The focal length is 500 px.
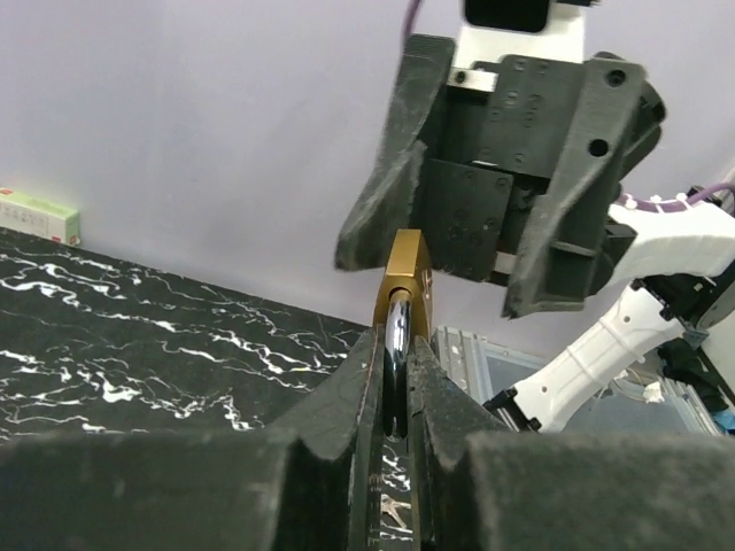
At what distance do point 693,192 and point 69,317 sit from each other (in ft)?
2.512

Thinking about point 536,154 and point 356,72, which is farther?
point 356,72

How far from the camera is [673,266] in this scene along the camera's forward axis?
419mm

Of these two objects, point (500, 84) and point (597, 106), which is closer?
point (597, 106)

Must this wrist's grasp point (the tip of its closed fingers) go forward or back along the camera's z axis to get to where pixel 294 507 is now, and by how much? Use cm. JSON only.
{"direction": "back", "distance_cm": 11.1}

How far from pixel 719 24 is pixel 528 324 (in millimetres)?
516

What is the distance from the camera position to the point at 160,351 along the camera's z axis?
0.668 m

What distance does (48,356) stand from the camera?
615mm

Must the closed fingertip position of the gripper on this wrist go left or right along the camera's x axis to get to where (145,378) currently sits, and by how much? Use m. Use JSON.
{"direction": "left", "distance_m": 0.282}

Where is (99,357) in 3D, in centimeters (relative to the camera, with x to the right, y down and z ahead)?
(-33.0, 10.2, 63.4)

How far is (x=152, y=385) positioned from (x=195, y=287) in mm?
195

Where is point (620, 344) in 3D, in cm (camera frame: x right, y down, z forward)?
(27.2, 7.5, 51.3)

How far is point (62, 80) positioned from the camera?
0.677 metres

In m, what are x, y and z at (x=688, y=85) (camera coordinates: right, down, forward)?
(0.423, -0.251, 0.622)

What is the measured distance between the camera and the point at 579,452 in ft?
0.105

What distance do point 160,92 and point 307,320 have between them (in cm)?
38.3

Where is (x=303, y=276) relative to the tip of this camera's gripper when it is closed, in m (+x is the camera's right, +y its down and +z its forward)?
(-0.110, -0.018, 0.674)

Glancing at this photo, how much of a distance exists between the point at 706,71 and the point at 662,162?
0.125m

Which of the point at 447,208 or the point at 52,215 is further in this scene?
the point at 52,215

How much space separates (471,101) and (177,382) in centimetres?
54.6

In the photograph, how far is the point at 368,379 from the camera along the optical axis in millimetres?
103

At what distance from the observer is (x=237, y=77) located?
0.659 meters

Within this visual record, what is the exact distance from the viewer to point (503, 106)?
217 mm

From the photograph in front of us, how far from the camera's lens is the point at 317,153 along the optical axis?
70.9 centimetres

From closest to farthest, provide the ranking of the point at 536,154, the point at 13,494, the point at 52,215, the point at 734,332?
1. the point at 13,494
2. the point at 536,154
3. the point at 52,215
4. the point at 734,332

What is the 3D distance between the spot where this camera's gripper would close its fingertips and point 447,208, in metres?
0.095

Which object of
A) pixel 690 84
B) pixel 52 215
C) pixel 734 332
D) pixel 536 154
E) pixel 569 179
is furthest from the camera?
pixel 734 332
